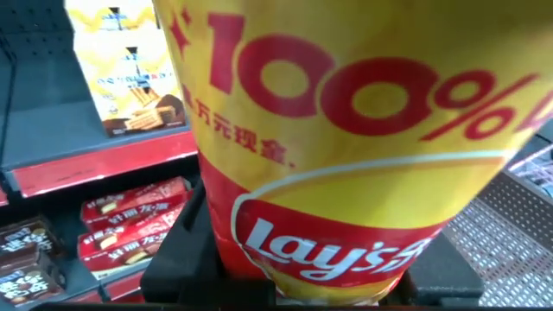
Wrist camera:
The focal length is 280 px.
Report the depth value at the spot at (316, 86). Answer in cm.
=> 3.7 centimeters
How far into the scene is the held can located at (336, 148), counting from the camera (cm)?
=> 4.3 centimeters
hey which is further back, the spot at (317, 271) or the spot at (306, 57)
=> the spot at (317, 271)
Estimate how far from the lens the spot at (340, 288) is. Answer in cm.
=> 6.9 centimeters
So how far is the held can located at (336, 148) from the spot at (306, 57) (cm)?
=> 1.4 centimeters
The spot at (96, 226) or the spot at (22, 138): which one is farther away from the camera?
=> the spot at (96, 226)
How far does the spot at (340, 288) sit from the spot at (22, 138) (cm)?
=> 47.0 centimeters
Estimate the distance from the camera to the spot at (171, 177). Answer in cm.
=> 71.9 centimeters
